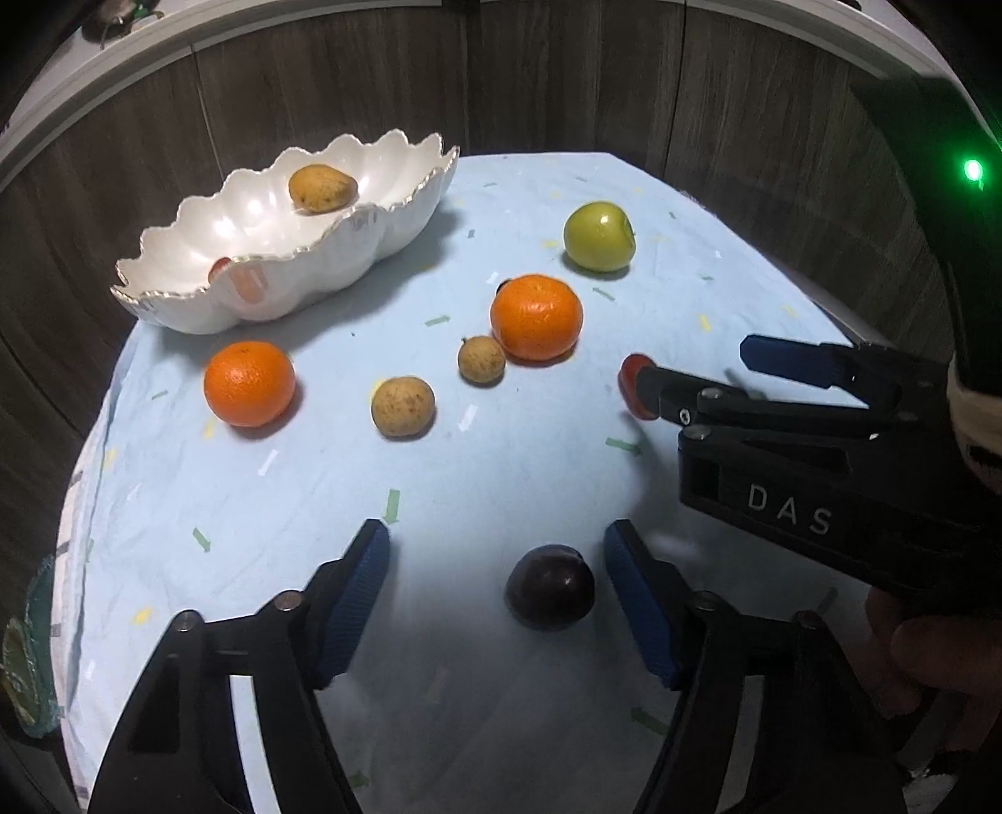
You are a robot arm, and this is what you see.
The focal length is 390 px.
- Measured from the camera, what are the coordinates of the round dark purple plum along x forward, y left, z up? Please use cm.
= [10.5, -1.6, -4.7]
